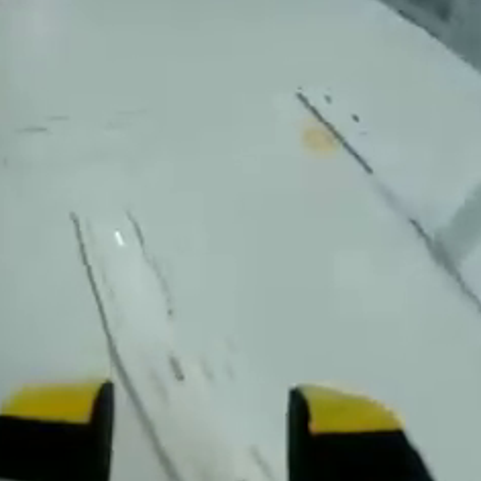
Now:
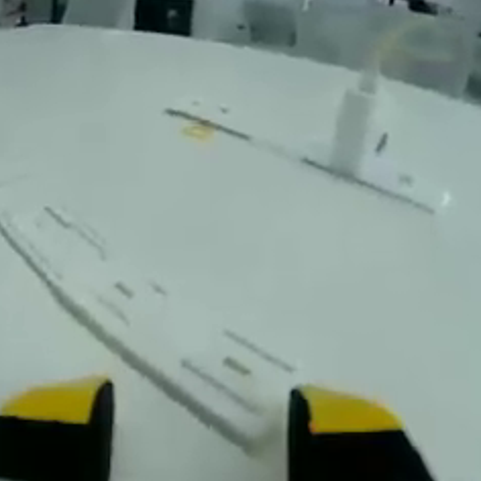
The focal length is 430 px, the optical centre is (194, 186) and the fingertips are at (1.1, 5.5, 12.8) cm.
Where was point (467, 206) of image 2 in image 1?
out of view
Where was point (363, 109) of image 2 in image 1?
out of view
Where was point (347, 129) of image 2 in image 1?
[468, 219]
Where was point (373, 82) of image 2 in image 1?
out of view
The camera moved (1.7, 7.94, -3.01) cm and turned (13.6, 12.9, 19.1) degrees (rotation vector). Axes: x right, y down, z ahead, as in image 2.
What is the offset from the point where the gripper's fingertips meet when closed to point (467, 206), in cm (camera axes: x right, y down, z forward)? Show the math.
Same point in image 1: out of view, so can't triangulate
Depth by eye ≈ 27.2 cm
Right of the camera ≈ 20.2 cm
Down from the camera ≈ 1.5 cm
From the fingertips = (right, down, depth) - fingertips = (20.2, 1.5, 27.2) - (1.1, 5.5, 12.8) = (19.1, -4.0, 14.4) cm
Between the fingers? no
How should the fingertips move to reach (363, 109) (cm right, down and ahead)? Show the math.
Same point in image 1: out of view, so can't triangulate
Depth by eye ≈ 29.4 cm
Right of the camera ≈ 12.4 cm
Down from the camera ≈ -5.7 cm
From the fingertips = (right, down, depth) - fingertips = (12.4, -5.7, 29.4) - (1.1, 5.5, 12.8) = (11.3, -11.2, 16.6) cm
Between the fingers? no
